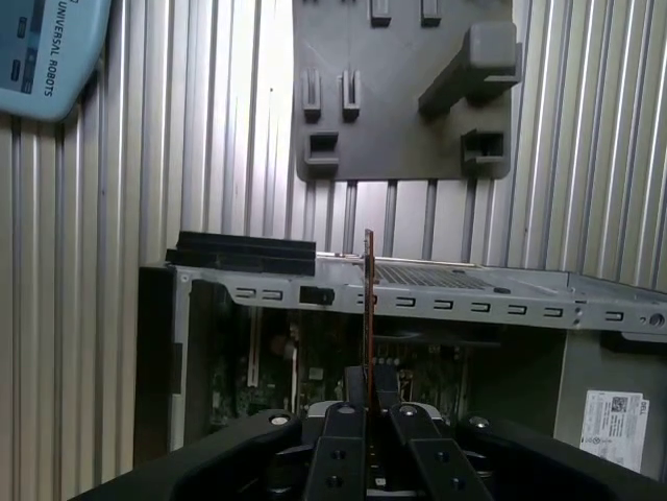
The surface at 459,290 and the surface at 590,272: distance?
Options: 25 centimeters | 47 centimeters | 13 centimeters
25 centimeters
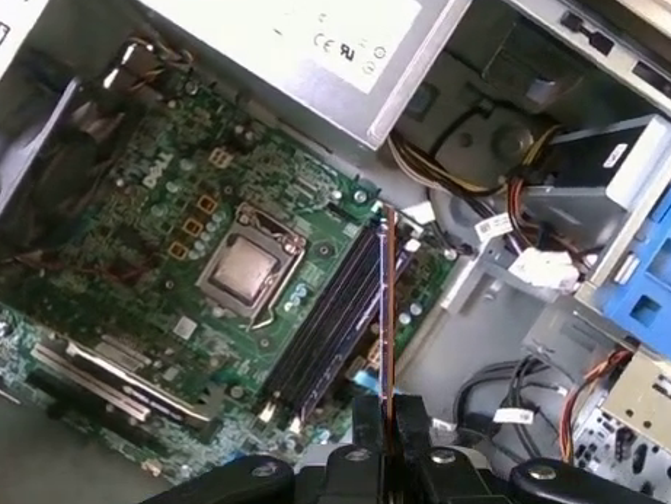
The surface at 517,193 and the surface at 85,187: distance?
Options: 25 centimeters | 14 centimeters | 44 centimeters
25 centimeters
